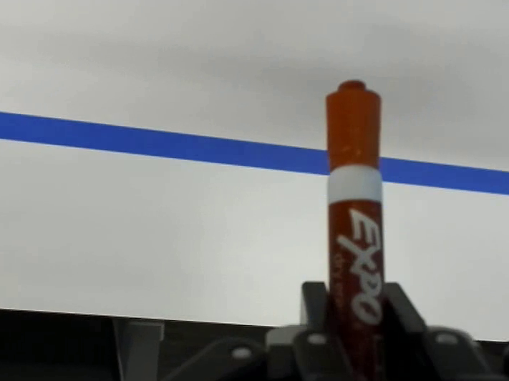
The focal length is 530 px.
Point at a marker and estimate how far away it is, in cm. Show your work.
Pixel: (353, 104)
Opposite edges: (328, 240), (382, 239)
Size in the image = sqrt((382 - 328)^2 + (240 - 239)^2) = 54 px
Actual size: about 1.6 cm
Depth = focal length * actual size / size in the image = 530 * 1.6 / 54 = 15.7 cm
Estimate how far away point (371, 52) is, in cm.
30.1
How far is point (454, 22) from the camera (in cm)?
28.6
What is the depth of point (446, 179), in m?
0.39
